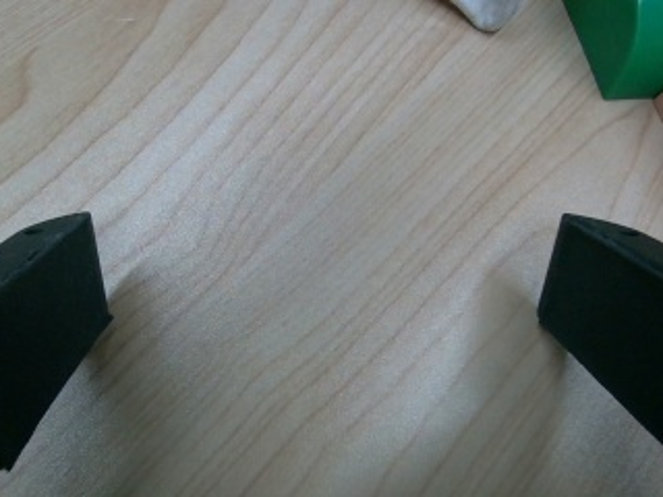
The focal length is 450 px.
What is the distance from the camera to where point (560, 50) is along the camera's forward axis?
13.0cm

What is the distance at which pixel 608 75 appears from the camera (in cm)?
12.3

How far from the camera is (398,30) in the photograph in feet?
0.419

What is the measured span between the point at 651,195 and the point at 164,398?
0.401 feet

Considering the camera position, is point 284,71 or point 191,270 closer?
point 191,270

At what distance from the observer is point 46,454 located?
81 mm

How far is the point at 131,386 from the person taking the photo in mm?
87

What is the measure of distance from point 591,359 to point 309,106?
0.082 metres

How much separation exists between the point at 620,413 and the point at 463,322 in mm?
35

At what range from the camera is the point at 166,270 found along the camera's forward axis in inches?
3.80

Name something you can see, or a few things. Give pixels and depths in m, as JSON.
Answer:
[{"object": "green brick", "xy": [651, 40], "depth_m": 0.113}]

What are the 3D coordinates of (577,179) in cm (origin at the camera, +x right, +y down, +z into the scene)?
(6.0, -1.7, 11.5)

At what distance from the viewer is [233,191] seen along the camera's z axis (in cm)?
10.5

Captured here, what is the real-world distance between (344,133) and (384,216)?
24 millimetres

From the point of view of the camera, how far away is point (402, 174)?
4.36 inches

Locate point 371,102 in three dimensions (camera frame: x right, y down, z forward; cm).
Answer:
(1.0, -3.8, 11.8)

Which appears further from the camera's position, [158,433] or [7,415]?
[158,433]
